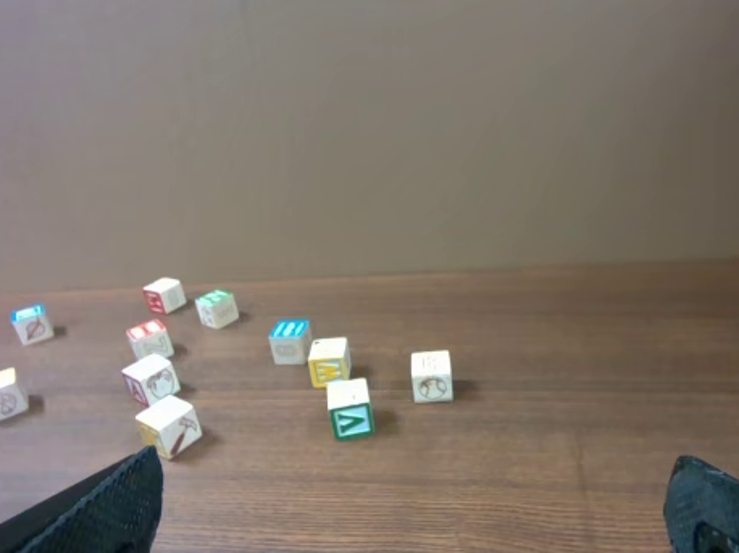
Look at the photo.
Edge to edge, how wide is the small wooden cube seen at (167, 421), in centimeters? 4.0 cm
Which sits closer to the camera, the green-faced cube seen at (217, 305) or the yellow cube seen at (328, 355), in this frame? The yellow cube
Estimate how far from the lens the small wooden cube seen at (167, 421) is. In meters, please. 0.368 m
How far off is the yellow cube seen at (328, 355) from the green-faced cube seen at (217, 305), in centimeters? 18.5 cm
